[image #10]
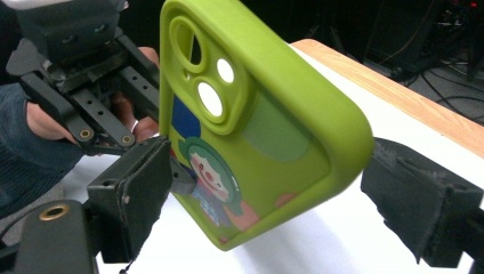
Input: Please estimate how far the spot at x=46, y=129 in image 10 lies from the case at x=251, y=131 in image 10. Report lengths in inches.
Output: About 7.7 inches, straight-line.
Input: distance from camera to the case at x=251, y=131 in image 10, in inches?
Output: That's 2.7 inches.
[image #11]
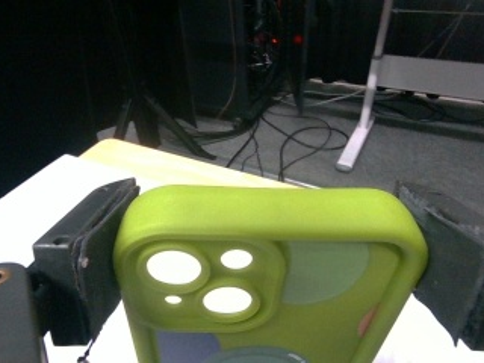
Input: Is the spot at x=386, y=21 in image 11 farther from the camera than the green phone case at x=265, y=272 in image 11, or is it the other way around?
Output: The spot at x=386, y=21 in image 11 is farther.
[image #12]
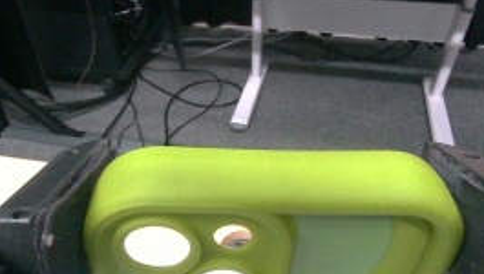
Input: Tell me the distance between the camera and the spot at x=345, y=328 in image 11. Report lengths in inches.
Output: Somewhere near 3.6 inches.
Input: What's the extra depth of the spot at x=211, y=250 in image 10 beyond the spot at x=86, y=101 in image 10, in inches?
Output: Estimated 4.9 inches.
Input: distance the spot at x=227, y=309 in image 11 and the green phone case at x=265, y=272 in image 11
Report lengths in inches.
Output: About 0.6 inches apart.
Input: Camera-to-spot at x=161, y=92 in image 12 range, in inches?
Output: Roughly 69.6 inches from the viewpoint.
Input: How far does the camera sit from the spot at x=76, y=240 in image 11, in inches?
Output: Its depth is about 2.5 inches.
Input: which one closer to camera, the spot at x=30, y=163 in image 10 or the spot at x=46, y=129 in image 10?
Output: I'd say the spot at x=46, y=129 in image 10.
